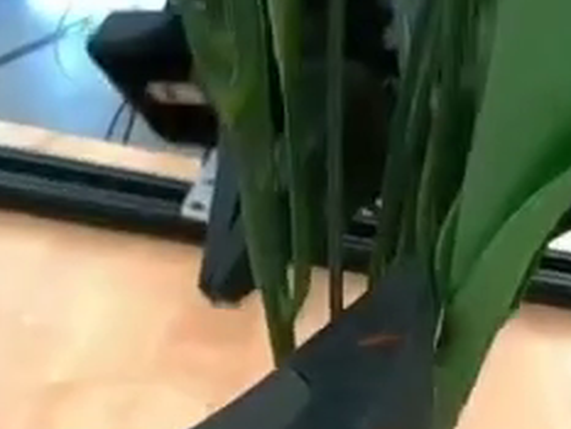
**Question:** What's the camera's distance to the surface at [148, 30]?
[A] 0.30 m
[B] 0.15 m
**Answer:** A

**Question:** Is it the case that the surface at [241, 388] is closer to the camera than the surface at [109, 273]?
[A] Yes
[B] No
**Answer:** A

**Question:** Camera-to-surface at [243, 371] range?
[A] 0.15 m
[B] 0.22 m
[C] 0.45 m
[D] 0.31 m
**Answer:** C

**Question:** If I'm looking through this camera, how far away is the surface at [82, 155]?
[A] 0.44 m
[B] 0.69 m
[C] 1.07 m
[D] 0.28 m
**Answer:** B

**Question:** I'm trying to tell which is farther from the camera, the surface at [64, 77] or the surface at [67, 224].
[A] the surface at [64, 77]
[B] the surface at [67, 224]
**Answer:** A

